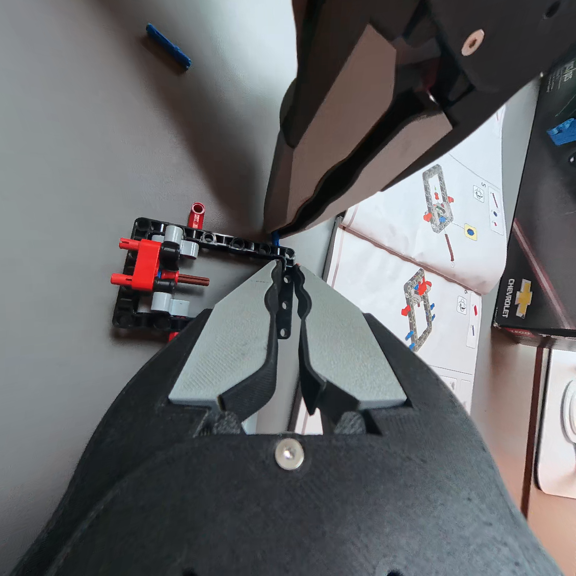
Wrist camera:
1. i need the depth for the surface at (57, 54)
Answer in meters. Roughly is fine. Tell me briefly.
The surface at (57, 54) is at a depth of 0.12 meters.
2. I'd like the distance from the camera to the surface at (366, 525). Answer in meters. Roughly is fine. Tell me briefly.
The depth at the surface at (366, 525) is 0.04 meters.
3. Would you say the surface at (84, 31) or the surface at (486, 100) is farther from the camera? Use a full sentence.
Depth comparison of the surface at (84, 31) and the surface at (486, 100): the farther is the surface at (84, 31).
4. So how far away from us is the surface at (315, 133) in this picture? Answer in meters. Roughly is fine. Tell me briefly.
The depth of the surface at (315, 133) is 0.09 meters.
